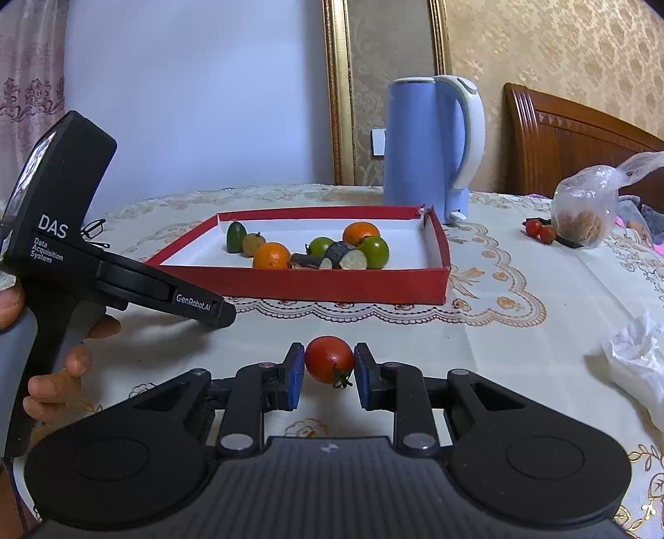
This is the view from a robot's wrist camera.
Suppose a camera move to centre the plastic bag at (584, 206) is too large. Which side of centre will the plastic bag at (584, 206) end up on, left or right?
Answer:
Left
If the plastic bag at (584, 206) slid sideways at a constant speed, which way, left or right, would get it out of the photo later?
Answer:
Left
